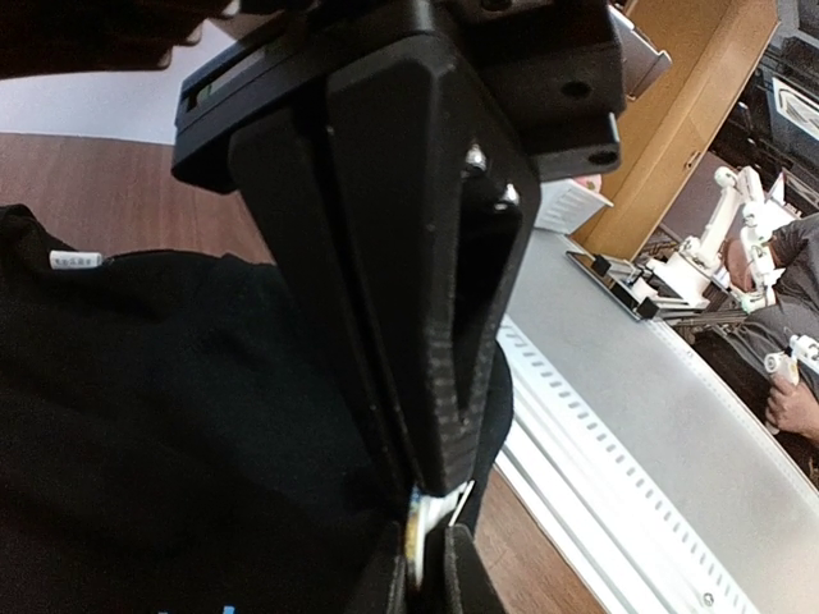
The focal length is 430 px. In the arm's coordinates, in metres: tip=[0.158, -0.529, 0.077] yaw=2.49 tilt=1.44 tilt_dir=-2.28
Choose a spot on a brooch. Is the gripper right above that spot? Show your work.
Brooch: pixel (413, 535)
Spot straight below the gripper: (353, 611)
Gap right in the picture: about -0.009 m (measured in the arm's xy plane; from this camera angle, the point appears right of the landing spot)
Gap up in the picture: about -0.007 m (measured in the arm's xy plane; from this camera angle, the point appears above the landing spot)
Picture right, in the arm's axes = (cos(yaw), sin(yaw)) = (cos(2.49), sin(2.49)) = (-0.795, 0.606)
Picture up, in the arm's axes = (-sin(yaw), cos(yaw)) = (-0.606, -0.795)
Move = gap right * picture right + gap up * picture up = -0.009 * (-0.795, 0.606) + (-0.007) * (-0.606, -0.795) = (0.011, 0.000) m
New position = tip + move = (0.158, -0.529) + (0.011, 0.000) = (0.169, -0.529) m
Distance to move = sqrt(0.011^2 + 0.000^2) = 0.011 m
Lined up (within 0.02 m)? 0.011 < 0.02, so yes
